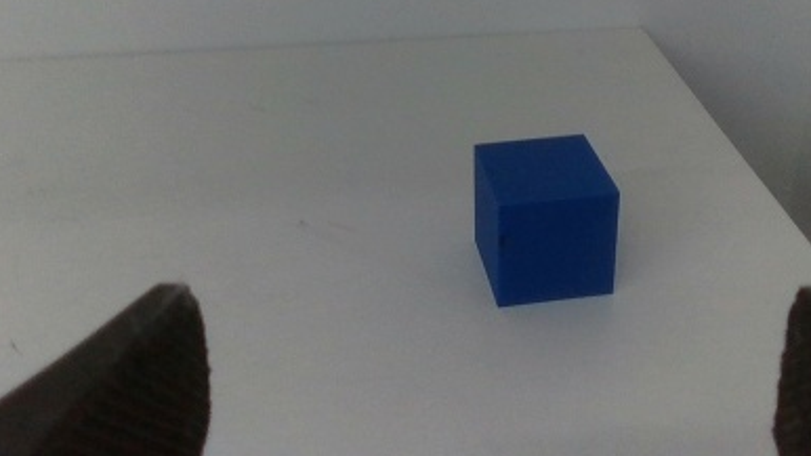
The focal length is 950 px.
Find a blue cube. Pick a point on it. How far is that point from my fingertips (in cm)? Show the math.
Where the fingertips would meet: pixel (500, 346), depth: about 11.9 cm
Blue cube: pixel (547, 221), depth: about 38.2 cm
Forward = object depth - fingertip depth = 38.2 - 11.9 = 26.3 cm
Right of the fingertips: about 3.3 cm
Down from the fingertips: about 2.0 cm
Distance = sqrt(forward^2 + right^2 + down^2) = sqrt(26.3^2 + 3.3^2 + 2.0^2) = 26.6 cm
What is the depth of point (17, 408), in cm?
8.4
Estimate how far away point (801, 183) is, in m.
0.735
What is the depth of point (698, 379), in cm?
36.1
